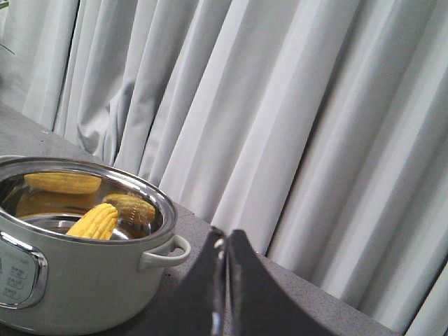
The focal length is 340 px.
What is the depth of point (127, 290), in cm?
38.6
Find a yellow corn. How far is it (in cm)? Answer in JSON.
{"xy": [134, 210], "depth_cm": 54.1}
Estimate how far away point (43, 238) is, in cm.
32.8
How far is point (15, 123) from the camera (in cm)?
103.8
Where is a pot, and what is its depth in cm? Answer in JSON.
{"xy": [67, 285], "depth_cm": 34.5}
